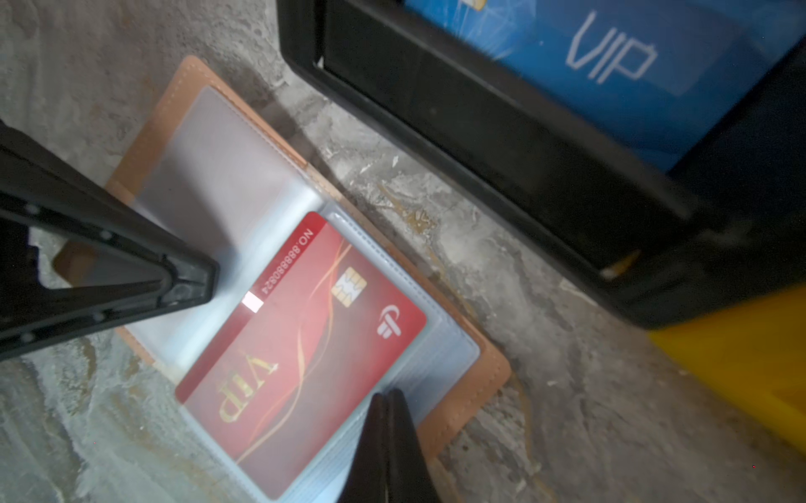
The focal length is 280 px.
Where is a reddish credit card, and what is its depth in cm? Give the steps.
Position in the image: (323, 323)
Endpoints: (219, 444), (371, 264)
Apparent size = √((371 - 219)² + (444 - 264)²) = 236 px
Real size ≈ 8.5 cm
Depth = focal length · real size / apparent size = 280 · 8.5 / 236 = 10.1 cm
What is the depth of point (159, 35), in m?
0.135
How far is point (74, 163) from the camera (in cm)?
14.3
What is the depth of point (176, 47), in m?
0.132
